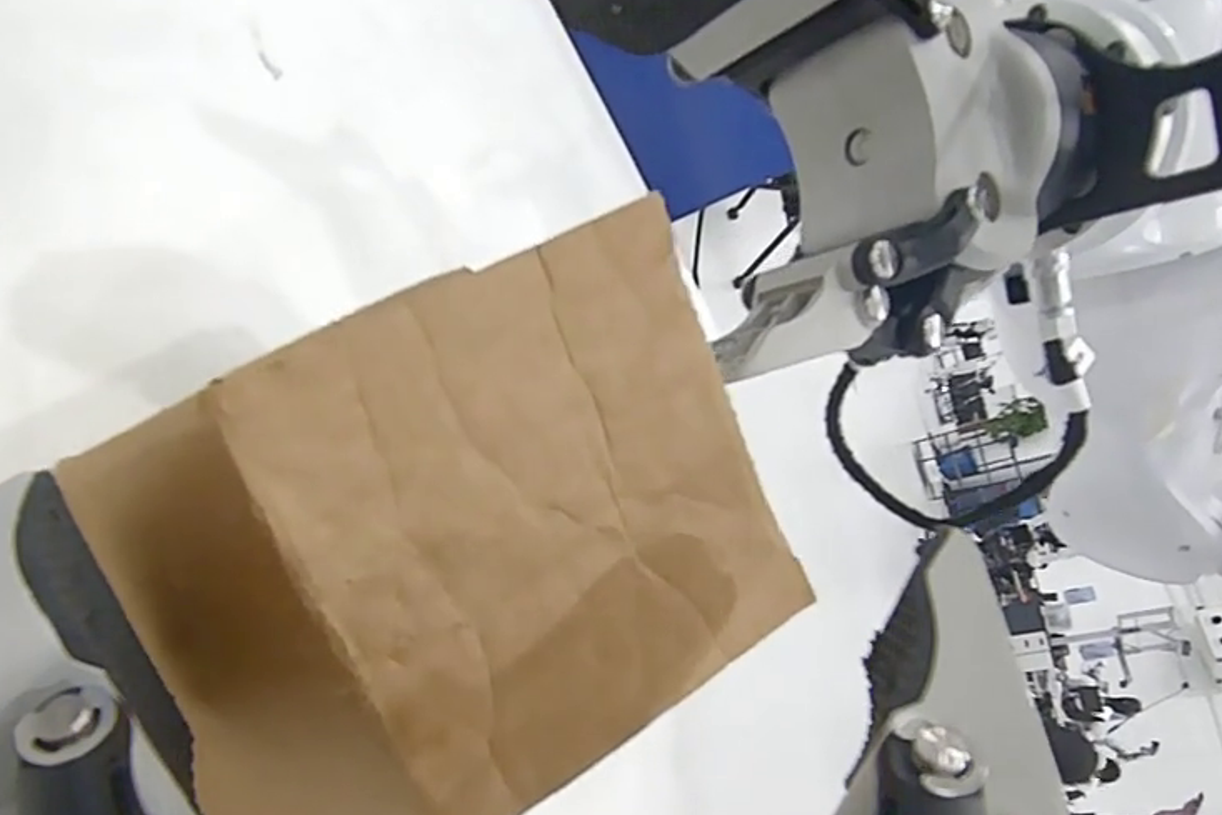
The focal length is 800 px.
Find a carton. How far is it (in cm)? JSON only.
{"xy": [474, 540], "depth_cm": 12.6}
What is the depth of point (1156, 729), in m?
5.798
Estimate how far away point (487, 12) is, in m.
0.415
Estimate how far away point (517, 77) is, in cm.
42.6
